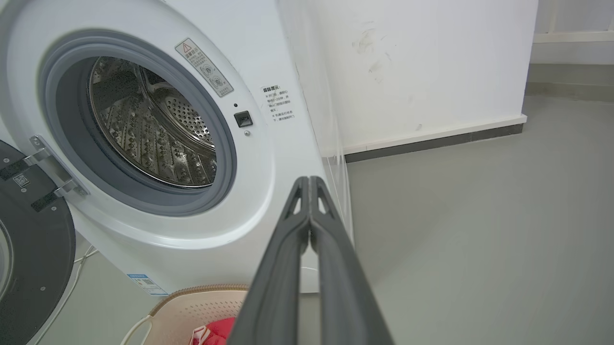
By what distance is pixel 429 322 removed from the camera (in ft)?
1.599

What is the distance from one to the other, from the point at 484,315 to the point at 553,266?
0.202 m

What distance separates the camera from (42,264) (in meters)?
0.422

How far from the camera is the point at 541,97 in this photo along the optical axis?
103.0 centimetres

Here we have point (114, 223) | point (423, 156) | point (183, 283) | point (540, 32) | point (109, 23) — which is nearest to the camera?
point (109, 23)

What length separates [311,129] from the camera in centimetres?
33.1

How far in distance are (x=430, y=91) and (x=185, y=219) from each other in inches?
34.23

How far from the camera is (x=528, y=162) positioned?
0.756 m

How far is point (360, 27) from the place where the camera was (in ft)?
2.488

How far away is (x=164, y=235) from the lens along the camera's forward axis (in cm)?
53.9

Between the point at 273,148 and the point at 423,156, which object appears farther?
the point at 423,156

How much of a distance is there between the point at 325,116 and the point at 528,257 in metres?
0.572

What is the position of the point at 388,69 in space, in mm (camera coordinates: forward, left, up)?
(819, -288, 349)

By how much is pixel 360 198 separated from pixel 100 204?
732 mm

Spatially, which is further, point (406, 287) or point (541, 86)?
point (541, 86)

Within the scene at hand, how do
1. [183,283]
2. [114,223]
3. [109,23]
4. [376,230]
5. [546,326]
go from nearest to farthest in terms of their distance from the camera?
[109,23], [546,326], [114,223], [183,283], [376,230]

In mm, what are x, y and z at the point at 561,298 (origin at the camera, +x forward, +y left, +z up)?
(444, -518, -260)

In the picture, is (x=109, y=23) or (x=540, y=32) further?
(x=540, y=32)

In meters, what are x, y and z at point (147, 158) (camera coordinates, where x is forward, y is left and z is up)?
(0.669, 0.449, 0.031)

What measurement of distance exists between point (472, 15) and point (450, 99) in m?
0.263

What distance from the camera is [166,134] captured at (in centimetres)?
78.6

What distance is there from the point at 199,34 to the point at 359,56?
647 millimetres

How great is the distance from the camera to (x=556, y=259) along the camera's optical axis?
1.650 feet
